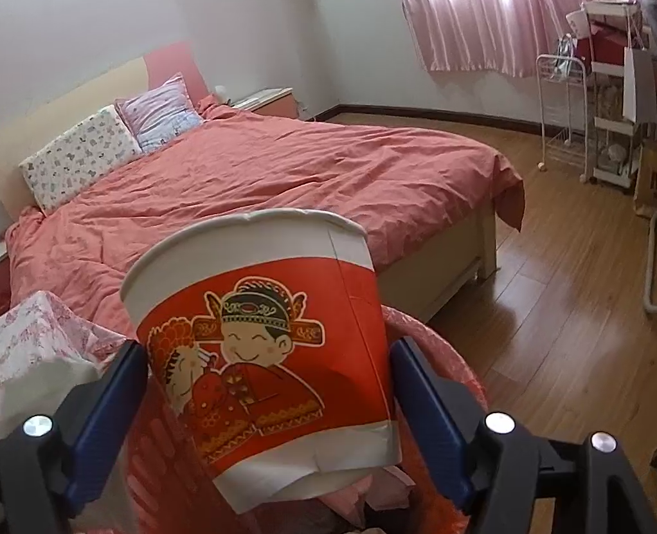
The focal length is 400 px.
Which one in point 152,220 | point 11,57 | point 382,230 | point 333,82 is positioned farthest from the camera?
point 333,82

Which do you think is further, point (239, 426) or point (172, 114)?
point (172, 114)

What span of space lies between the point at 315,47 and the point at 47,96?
6.815 ft

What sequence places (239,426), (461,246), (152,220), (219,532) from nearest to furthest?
(239,426), (219,532), (461,246), (152,220)

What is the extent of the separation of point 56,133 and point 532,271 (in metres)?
2.464

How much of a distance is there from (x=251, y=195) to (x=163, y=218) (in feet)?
1.082

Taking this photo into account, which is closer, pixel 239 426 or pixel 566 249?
pixel 239 426

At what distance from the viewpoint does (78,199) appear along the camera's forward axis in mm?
1725

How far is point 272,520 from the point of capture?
1.263 ft

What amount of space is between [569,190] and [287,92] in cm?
182.7

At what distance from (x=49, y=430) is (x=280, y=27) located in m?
3.161

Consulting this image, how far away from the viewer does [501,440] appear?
0.072 metres

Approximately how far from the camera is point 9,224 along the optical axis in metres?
1.823

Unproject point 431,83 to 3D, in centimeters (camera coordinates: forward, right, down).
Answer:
(238.6, 72.1, -120.0)

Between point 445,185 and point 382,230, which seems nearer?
point 382,230

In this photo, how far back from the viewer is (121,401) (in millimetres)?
89

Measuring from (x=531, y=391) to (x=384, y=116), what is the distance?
7.854 ft

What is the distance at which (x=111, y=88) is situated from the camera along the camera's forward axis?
6.353 feet

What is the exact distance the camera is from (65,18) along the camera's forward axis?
1.641 meters

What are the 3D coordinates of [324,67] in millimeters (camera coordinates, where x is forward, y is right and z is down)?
(2972, 12, -1632)

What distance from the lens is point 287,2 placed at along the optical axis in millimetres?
2566

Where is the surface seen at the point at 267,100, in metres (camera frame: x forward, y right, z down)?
(2.340, -0.366, -1.058)

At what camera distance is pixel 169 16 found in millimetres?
2067
